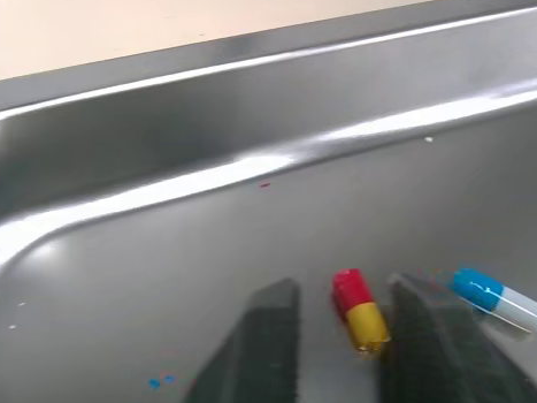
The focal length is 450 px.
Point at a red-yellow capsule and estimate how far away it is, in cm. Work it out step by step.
Pixel: (359, 310)
Opposite edges: (340, 271), (378, 351)
Span in pixels = sqrt((378 - 340)**2 + (351 - 271)**2) = 89 px
Physical span ~ 2.1 cm
Distance = focal length * physical span / span in pixels = 450 * 2.1 / 89 = 10.6 cm
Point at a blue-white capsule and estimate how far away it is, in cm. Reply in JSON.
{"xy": [482, 290], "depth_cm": 10.5}
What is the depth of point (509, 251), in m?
0.12
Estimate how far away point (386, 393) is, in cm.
9.5
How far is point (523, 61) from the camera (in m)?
0.14
